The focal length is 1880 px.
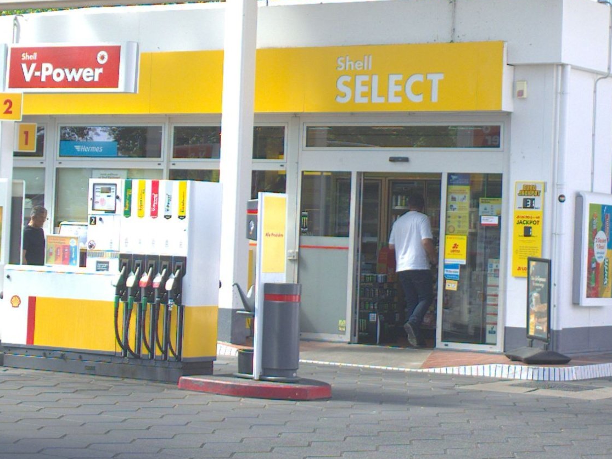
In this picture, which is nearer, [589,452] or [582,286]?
[589,452]

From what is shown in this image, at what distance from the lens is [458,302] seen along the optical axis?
22.5 meters

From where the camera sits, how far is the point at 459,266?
73.7 feet

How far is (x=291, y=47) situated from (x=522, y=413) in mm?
8159

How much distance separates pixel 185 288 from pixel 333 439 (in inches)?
168

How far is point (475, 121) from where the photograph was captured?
22437 mm

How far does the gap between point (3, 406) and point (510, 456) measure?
14.0 ft

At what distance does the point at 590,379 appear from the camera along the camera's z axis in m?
20.6

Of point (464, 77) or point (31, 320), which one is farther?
point (464, 77)

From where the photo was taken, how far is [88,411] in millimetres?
15018

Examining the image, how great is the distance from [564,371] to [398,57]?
4517 mm

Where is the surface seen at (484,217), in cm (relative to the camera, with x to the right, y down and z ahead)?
(213, -14, 2246)

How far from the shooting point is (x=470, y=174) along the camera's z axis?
22.5m

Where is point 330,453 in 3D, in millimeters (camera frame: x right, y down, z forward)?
(174, 1564, 13253)

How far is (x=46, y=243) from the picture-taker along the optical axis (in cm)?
2318

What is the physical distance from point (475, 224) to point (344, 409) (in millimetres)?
6600

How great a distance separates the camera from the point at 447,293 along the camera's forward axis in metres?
25.3

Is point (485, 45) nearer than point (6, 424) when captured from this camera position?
No

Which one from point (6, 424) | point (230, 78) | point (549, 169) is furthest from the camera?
point (230, 78)

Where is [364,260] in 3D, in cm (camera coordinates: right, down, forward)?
(72, 38, 2316)

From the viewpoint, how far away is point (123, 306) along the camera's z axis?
60.6 ft

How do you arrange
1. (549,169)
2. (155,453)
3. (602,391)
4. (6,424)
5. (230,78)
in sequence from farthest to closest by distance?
1. (230,78)
2. (549,169)
3. (602,391)
4. (6,424)
5. (155,453)

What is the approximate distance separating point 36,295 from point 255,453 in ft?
21.4
